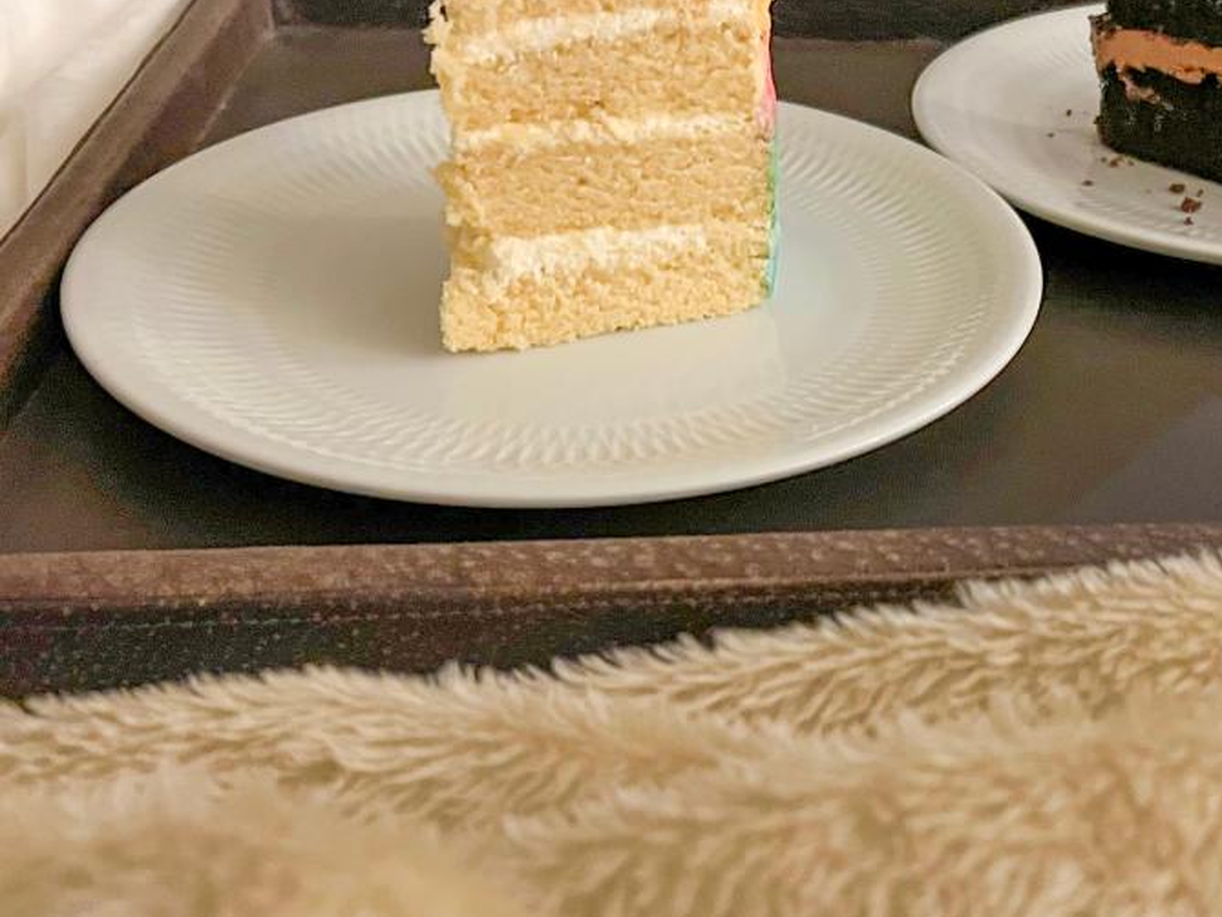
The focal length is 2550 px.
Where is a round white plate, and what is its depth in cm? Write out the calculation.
Position in the image: (638, 415)
Edge pixels: (68, 320), (1025, 327)
Size in the image = √((1025 − 68)² + (327 − 320)²) = 957 px
Real size ≈ 20.1 cm
Distance = focal length × real size ÷ size in the image = 2550 × 20.1 ÷ 957 = 53.6 cm
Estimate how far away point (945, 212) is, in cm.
58.5
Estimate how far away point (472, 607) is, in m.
0.445
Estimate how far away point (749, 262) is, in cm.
55.7
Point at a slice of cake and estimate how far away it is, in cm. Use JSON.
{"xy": [601, 64], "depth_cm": 53.9}
